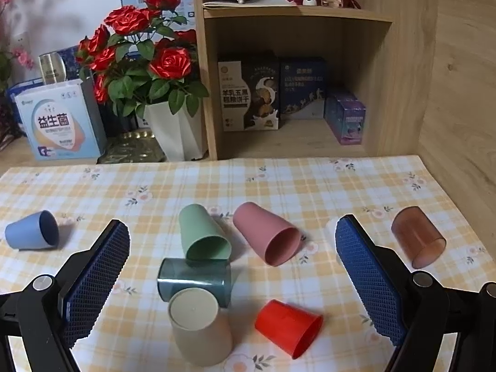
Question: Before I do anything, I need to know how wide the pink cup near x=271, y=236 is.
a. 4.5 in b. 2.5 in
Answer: b

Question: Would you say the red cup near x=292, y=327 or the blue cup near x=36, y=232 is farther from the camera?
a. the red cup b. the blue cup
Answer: b

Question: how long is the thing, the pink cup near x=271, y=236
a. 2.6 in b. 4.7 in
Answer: b

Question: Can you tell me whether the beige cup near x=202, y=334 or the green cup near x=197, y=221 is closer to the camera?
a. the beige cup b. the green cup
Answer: a

